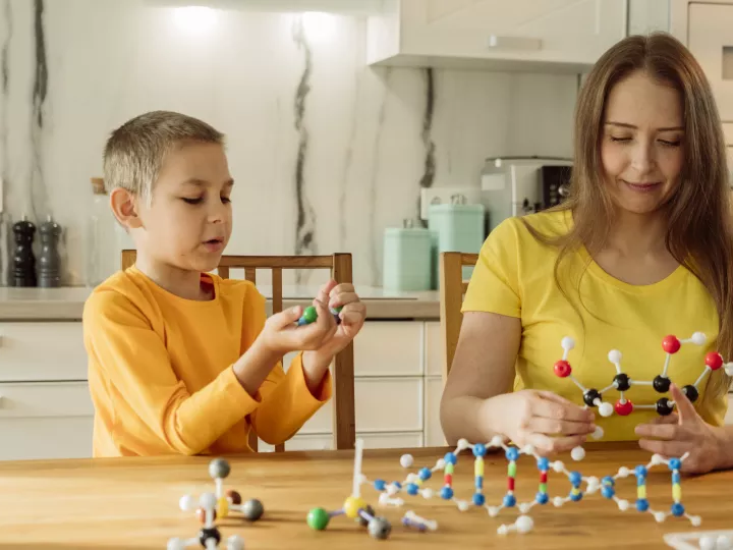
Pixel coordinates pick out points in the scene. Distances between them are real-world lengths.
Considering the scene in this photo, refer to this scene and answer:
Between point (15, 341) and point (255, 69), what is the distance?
1.12 metres

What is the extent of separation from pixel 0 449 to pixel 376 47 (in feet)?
5.02

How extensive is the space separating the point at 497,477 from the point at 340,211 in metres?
2.08

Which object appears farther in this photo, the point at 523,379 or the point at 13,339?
the point at 13,339

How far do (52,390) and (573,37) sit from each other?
5.60 ft

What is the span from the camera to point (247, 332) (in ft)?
5.13

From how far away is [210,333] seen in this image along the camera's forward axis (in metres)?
1.47

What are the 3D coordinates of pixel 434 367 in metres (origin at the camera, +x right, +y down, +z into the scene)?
(0.17, 0.23, 2.60)

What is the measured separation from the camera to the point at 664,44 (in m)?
1.50

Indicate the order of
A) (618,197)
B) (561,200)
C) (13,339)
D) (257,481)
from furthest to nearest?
(561,200) > (13,339) > (618,197) > (257,481)

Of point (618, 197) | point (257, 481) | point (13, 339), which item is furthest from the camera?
point (13, 339)

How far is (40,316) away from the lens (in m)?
2.42

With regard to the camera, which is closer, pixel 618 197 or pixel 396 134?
pixel 618 197

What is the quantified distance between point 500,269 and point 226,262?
50 centimetres

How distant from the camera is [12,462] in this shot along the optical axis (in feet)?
3.95

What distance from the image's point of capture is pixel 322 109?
124 inches

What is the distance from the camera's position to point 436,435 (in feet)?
8.68

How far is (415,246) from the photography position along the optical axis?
3.05m

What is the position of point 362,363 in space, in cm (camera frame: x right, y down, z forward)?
(-1, 22, 257)

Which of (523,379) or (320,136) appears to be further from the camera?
(320,136)

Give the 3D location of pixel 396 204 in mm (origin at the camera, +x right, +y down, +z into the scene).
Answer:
(92, -217, 3210)

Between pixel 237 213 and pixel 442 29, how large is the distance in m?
0.81

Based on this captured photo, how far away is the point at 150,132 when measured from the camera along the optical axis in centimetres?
148
